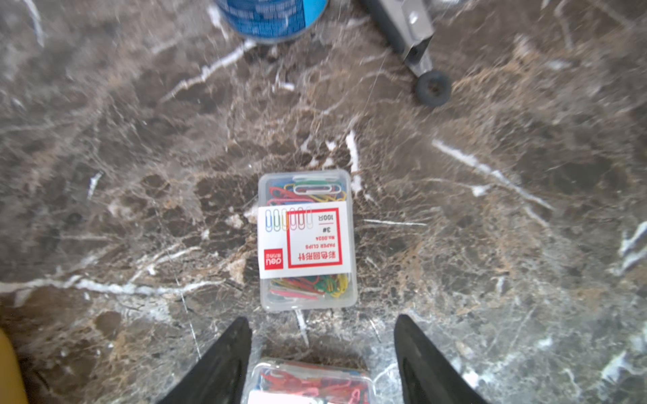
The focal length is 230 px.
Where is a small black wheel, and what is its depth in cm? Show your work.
Location: (434, 83)
Opposite edges: (416, 82), (450, 94)
Size in the image = √((450 − 416)² + (94 − 82)²) = 36 px
Physical size ≈ 2.3 cm
Depth = focal length × physical size ÷ size in the image = 230 × 2.3 ÷ 36 = 14.7 cm
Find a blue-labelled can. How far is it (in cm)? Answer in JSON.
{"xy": [270, 21], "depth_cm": 14.2}
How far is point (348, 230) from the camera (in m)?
0.123
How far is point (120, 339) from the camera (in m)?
0.140
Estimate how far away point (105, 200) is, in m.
0.149
